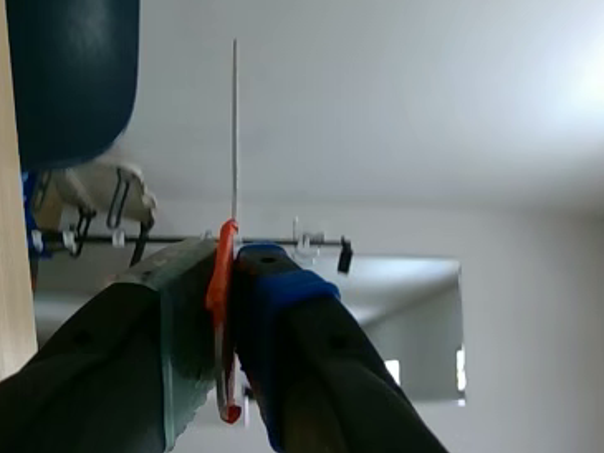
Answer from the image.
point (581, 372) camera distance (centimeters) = 244
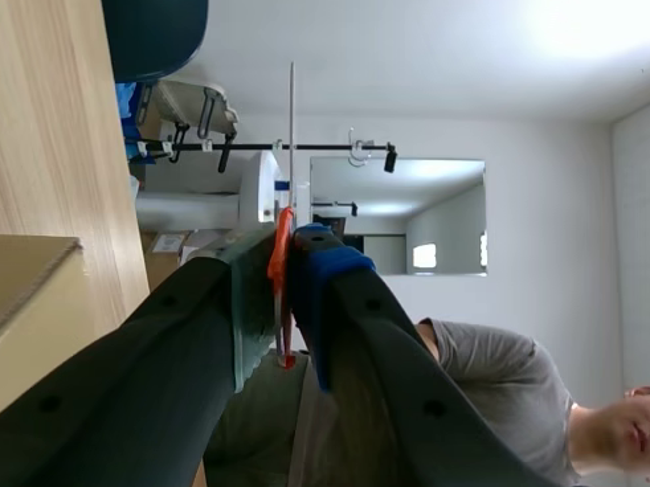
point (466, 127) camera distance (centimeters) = 244
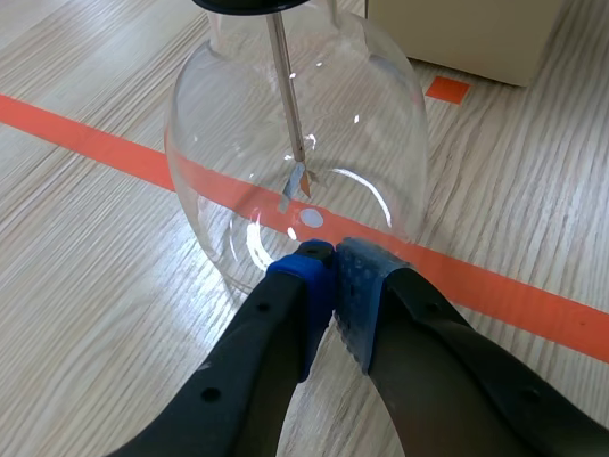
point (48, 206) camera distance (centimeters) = 23
